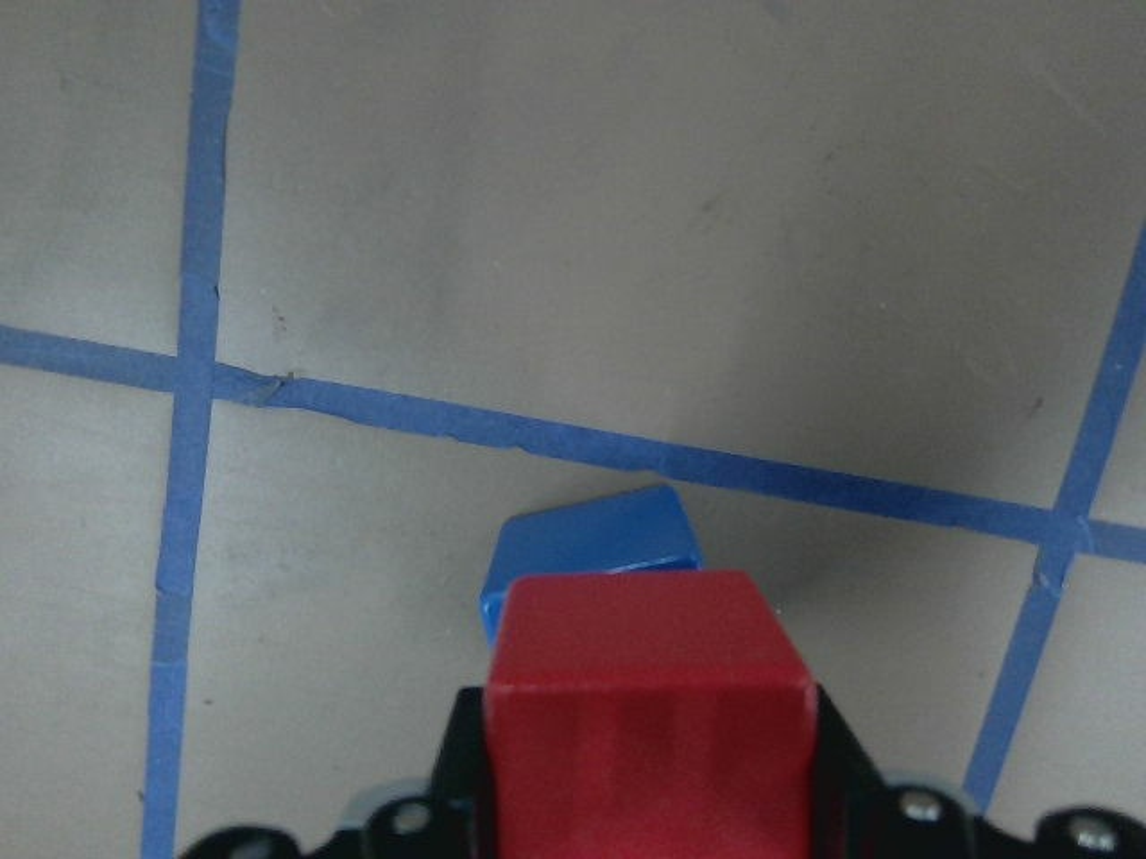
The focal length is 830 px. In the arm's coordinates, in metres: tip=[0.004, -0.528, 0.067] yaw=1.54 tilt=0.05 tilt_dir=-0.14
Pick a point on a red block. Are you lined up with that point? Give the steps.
Red block: pixel (650, 697)
Going straight down, the gripper lands at: (637, 729)
Gap right in the image ≈ 0.000 m
Gap up in the image ≈ 0.019 m
Image right, in the arm's axes = (cos(yaw), sin(yaw)) = (cos(1.54), sin(1.54)) = (0.031, 1.000)
Image up, in the arm's axes = (-sin(yaw), cos(yaw)) = (-1.000, 0.031)
Move = gap right × image right + gap up × image up = 0.000 × (0.031, 1.000) + 0.019 × (-1.000, 0.031) = (-0.019, 0.001) m
Target = tip + move = (0.004, -0.528) + (-0.019, 0.001) = (-0.015, -0.527) m
Distance to move = √((-0.019)² + 0.001²) = 0.019 m
Lined up (within 0.02 m)? 0.019 < 0.02, so yes
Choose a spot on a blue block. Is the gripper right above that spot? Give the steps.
Blue block: pixel (638, 528)
Going straight down, the gripper lands at: (637, 729)
Gap right in the image ≈ 0.003 m
Gap up in the image ≈ 0.028 m
Image right, in the arm's axes = (cos(yaw), sin(yaw)) = (cos(1.54), sin(1.54)) = (0.031, 1.000)
Image up, in the arm's axes = (-sin(yaw), cos(yaw)) = (-1.000, 0.031)
Move = gap right × image right + gap up × image up = 0.003 × (0.031, 1.000) + 0.028 × (-1.000, 0.031) = (-0.028, 0.004) m
Target = tip + move = (0.004, -0.528) + (-0.028, 0.004) = (-0.024, -0.524) m
Distance to move = √((-0.028)² + 0.004²) = 0.028 m
Lined up (within 0.02 m)? 0.028 ≥ 0.02, so no
